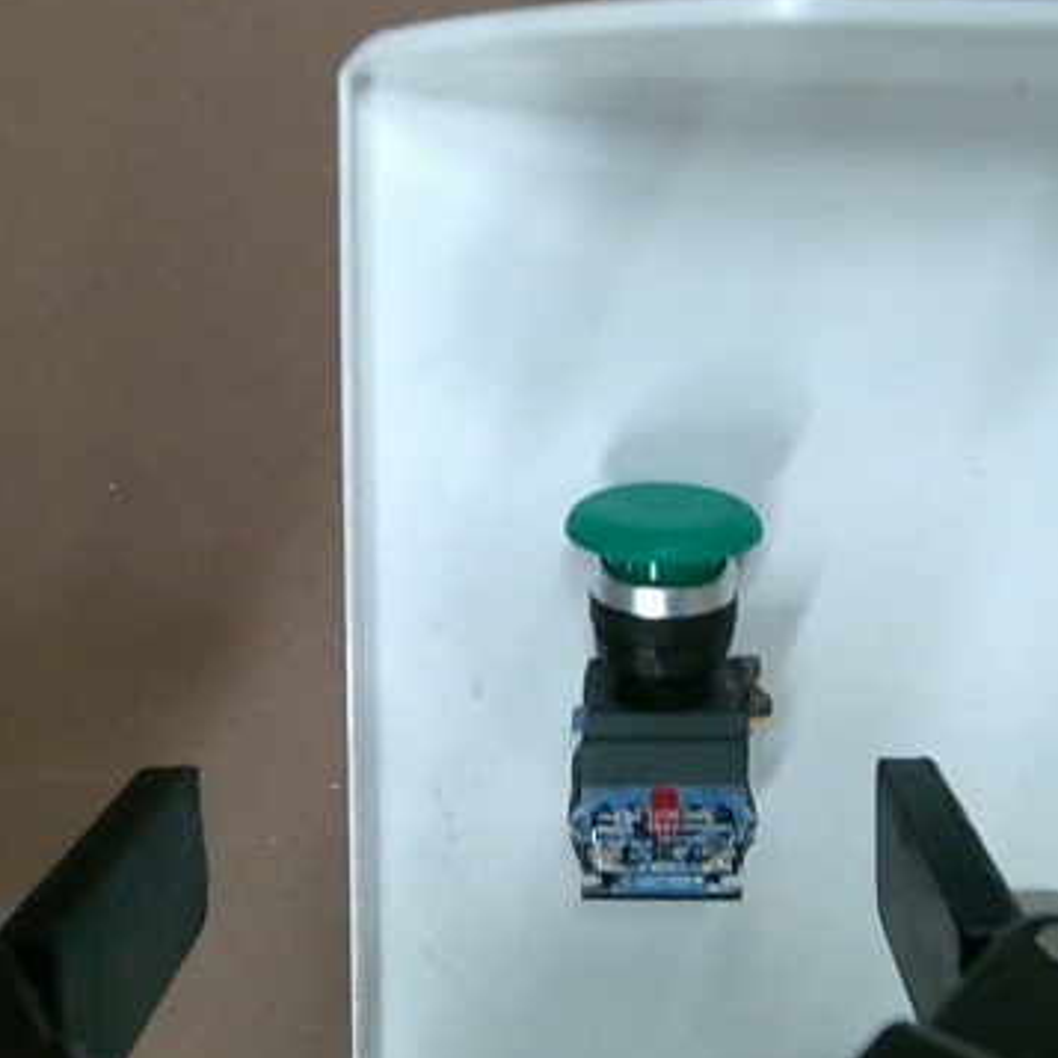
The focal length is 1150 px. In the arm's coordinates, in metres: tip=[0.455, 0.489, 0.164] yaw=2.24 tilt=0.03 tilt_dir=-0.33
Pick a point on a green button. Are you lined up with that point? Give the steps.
Green button: at (665, 689)
Where the gripper would land: (569, 593)
Error right in the picture ≈ 0.020 m
Error up in the picture ≈ -0.009 m
Picture right, in the arm's axes = (cos(yaw), sin(yaw)) = (cos(2.24), sin(2.24)) = (-0.620, 0.784)
Picture up, in the arm's axes = (-sin(yaw), cos(yaw)) = (-0.784, -0.620)
Move = error right * picture right + error up * picture up = 0.020 * (-0.620, 0.784) + (-0.009) * (-0.784, -0.620) = (-0.005, 0.021) m
Target = tip + move = (0.455, 0.489) + (-0.005, 0.021) = (0.450, 0.510) m
Length of the move = sqrt((-0.005)^2 + 0.021^2) = 0.022 m
Lined up (within 0.02 m)? 0.022 >= 0.02, so no
